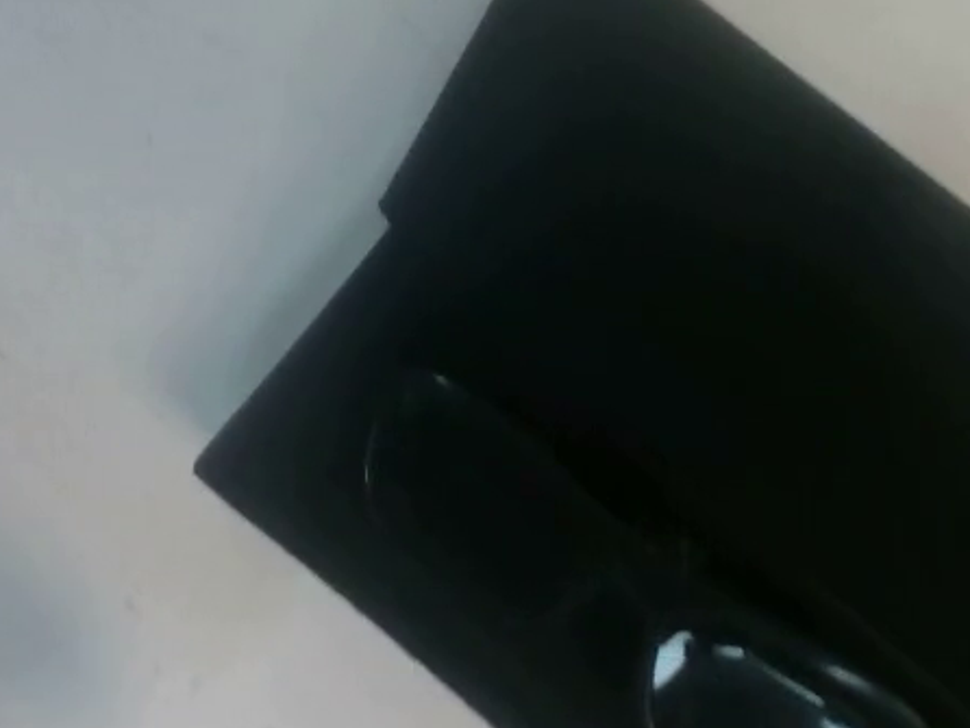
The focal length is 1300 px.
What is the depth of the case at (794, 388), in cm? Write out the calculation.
Real span ≈ 13.0 cm
Edge pixels: (490, 724), (962, 204)
Span in pixels = √((962 - 490)² + (724 - 204)²) = 702 px
Depth = focal length · real span / span in pixels = 1300 · 13.0 / 702 = 24.1 cm
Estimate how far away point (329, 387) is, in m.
0.259
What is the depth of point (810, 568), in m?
0.238
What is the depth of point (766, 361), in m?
0.235
